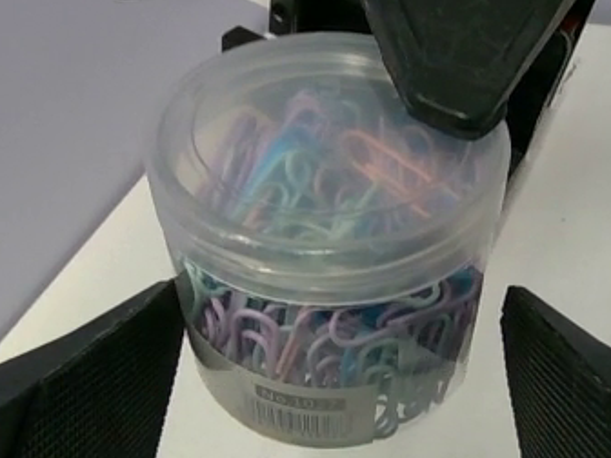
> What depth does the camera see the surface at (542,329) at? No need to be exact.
5 inches.
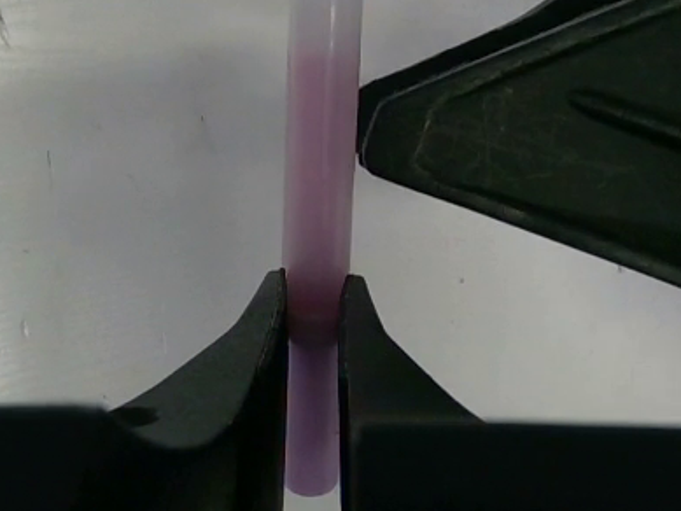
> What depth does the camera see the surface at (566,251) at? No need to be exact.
16 inches.
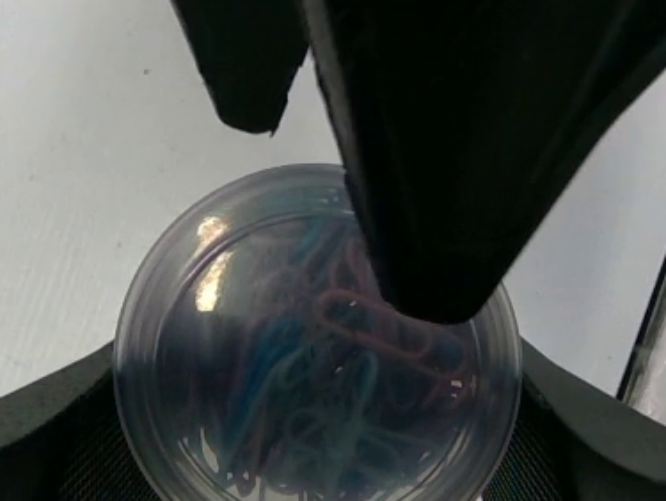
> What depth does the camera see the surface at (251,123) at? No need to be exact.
6 inches.
